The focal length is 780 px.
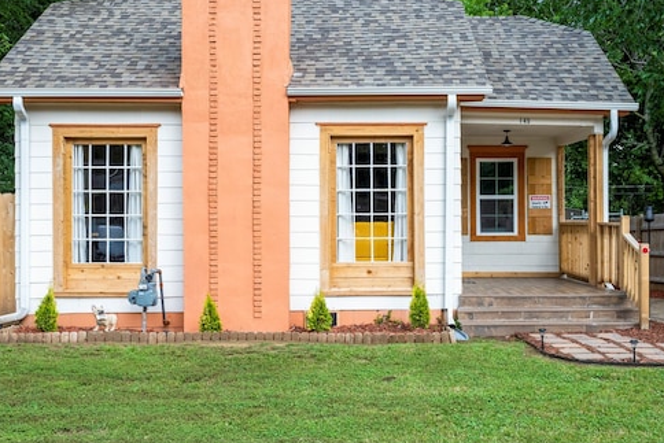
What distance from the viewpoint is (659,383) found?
6.47m

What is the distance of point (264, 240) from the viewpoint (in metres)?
9.59

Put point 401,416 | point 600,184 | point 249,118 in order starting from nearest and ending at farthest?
point 401,416 → point 249,118 → point 600,184

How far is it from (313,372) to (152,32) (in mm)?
6495

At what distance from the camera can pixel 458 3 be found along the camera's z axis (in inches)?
477

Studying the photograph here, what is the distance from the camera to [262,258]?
31.5 feet

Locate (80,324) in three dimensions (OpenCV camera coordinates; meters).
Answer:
(-3.18, 1.30, 10.00)

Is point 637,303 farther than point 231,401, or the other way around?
point 637,303

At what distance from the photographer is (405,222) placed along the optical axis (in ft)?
32.9

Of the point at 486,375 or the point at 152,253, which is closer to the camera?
the point at 486,375

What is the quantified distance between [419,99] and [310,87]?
137 cm

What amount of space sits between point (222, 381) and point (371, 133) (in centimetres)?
423

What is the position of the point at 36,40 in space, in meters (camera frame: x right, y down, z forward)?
(-4.16, -2.55, 11.07)

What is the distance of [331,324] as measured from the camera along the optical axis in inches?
385

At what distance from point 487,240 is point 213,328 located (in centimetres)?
571

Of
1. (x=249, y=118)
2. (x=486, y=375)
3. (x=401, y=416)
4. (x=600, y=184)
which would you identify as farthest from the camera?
(x=600, y=184)

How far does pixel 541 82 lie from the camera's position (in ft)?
37.2

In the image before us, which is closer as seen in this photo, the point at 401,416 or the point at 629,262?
the point at 401,416

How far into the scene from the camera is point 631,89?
1777 cm

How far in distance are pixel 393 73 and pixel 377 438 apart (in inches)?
237

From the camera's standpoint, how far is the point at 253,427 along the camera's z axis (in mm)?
5249

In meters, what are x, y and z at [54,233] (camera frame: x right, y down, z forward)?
(-3.49, 0.15, 9.93)

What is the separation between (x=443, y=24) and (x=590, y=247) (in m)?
3.95
